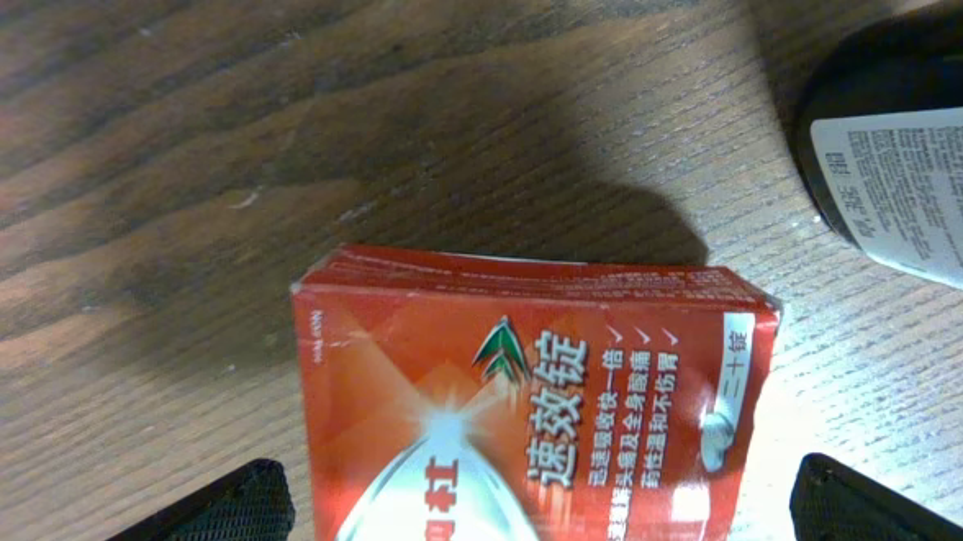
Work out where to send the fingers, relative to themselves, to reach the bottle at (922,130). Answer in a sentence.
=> I'd say 6.1 centimetres to the right, 6.0 centimetres up and 1.2 centimetres forward.
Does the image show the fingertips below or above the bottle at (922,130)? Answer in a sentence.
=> In the image, the fingertips are below the bottle at (922,130).
